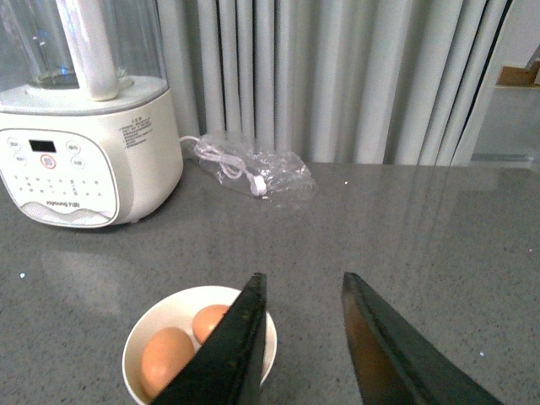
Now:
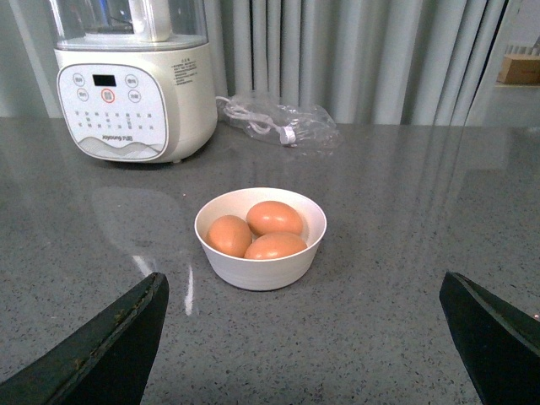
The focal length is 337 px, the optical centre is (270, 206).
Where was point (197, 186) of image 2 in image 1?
[151, 257]
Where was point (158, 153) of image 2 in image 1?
[109, 219]
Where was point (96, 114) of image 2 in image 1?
[37, 179]
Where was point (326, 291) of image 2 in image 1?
out of view
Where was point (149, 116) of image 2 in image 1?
[96, 183]
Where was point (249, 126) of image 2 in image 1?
[219, 169]
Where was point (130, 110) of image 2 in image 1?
[74, 177]
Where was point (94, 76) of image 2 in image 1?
[31, 141]
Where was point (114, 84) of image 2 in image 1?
[54, 150]
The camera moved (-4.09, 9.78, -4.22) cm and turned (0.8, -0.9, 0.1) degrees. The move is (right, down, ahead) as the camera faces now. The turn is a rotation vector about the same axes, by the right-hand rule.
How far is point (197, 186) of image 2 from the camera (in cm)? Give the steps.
In image 1: (151, 257)
Lens distortion: small
Without the rotation = (151, 257) rotated by (-0.8, 0.9, -0.1) degrees = (157, 262)
Shift in y = 262 - 186 = 76 px
Pixels from centre = 262 - 206 = 56 px
Depth = (focal length * move down - pixels from centre * move ahead) / shift = (337 * 9.78 - 56 * (-4.22)) / 76 = (3295.86 - (-236.32)) / 76 = 3532.18 / 76 = 46.5 cm
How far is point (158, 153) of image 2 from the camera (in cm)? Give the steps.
In image 1: (109, 219)
Lens distortion: small
Without the rotation = (109, 219) rotated by (-0.8, 0.9, -0.1) degrees = (115, 224)
Shift in y = 224 - 153 = 71 px
Pixels from centre = 224 - 206 = 18 px
Depth = (focal length * move down - pixels from centre * move ahead) / shift = (337 * 9.78 - 18 * (-4.22)) / 71 = (3295.86 - (-75.96)) / 71 = 3371.82 / 71 = 47.5 cm
